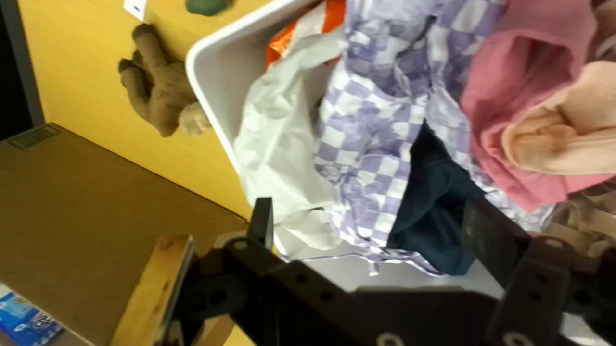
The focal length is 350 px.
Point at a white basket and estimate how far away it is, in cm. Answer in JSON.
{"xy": [223, 71], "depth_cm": 29.4}
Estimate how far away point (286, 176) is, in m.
0.244
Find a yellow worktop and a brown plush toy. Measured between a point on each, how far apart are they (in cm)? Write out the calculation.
Yellow worktop: pixel (72, 53), depth ≈ 57.0 cm
Brown plush toy: pixel (166, 93), depth ≈ 43.5 cm
Gap across the image ≈ 22.6 cm
Depth gap = 57.0 − 43.5 = 13.5 cm
Total distance = √(gap across the image² + depth gap²) = √(22.6² + 13.5²) = 26.3 cm
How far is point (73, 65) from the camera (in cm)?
58.5
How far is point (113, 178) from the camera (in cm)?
59.9
